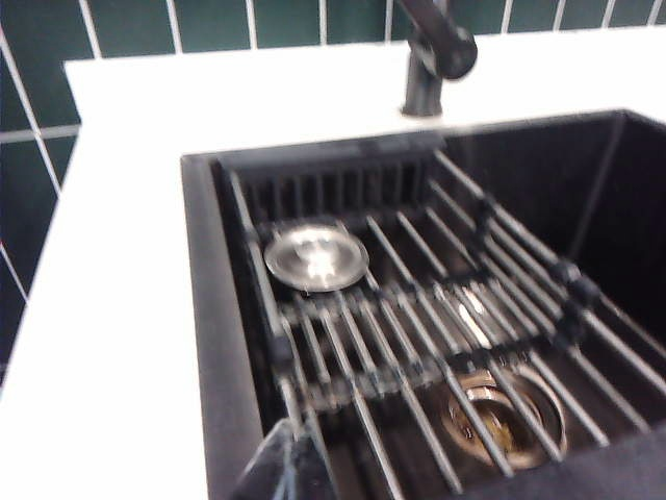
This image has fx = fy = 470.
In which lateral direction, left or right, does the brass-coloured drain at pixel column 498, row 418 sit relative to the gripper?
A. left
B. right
B
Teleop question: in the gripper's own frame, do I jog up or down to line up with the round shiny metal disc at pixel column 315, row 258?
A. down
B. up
A
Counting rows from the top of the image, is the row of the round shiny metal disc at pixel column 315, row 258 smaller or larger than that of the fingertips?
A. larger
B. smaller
B
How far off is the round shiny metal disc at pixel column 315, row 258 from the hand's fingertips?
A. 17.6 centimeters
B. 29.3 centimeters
B
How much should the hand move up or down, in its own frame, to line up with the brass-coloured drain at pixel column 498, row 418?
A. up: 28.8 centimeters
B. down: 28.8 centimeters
B
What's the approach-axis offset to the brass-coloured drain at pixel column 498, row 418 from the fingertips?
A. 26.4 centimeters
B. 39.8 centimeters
A
